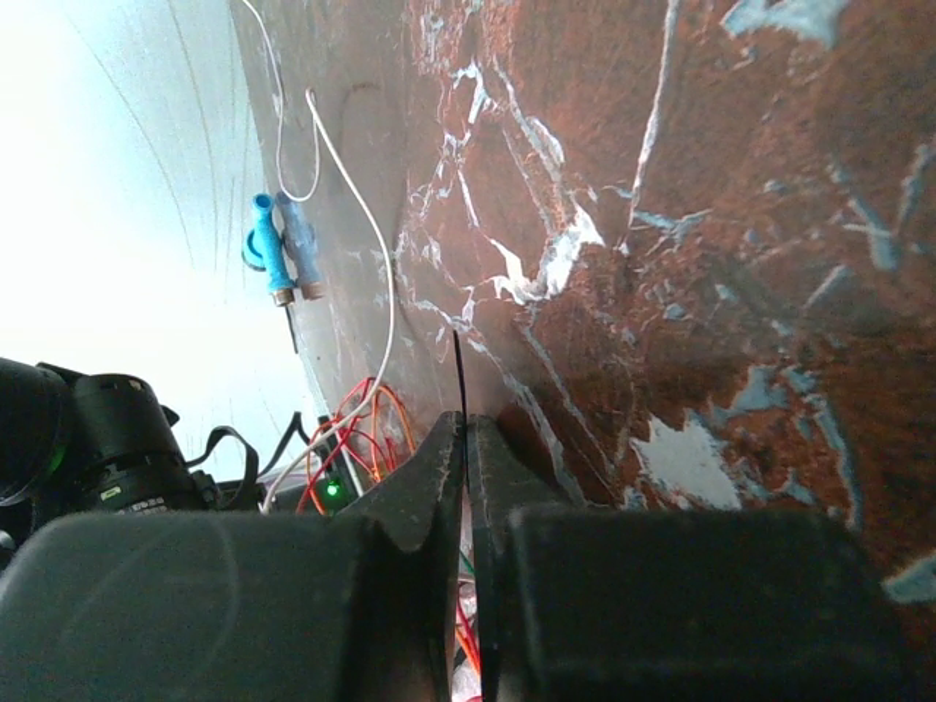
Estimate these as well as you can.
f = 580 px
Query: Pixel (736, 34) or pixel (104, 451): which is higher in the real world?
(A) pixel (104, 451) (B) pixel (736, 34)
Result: A
